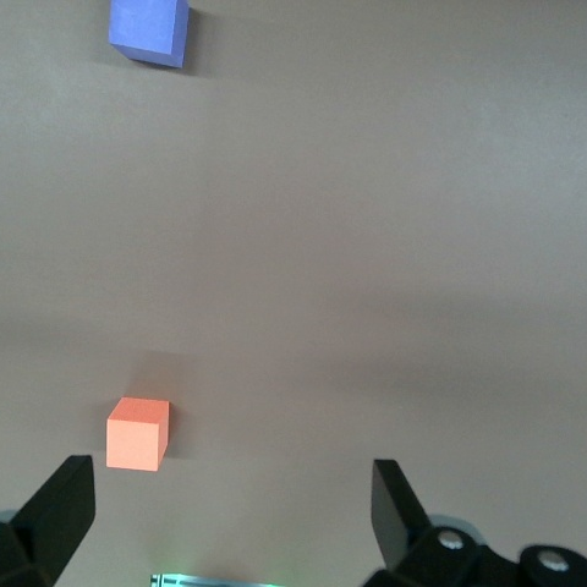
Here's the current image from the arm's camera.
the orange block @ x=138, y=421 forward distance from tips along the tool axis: 0.373 m
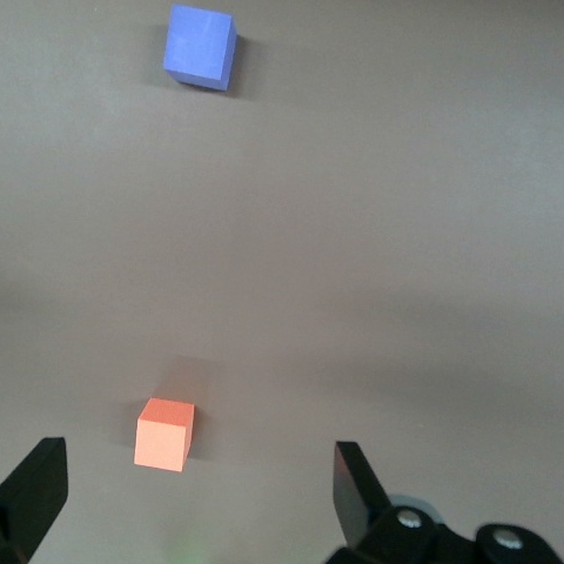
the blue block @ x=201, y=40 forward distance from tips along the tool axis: 0.311 m
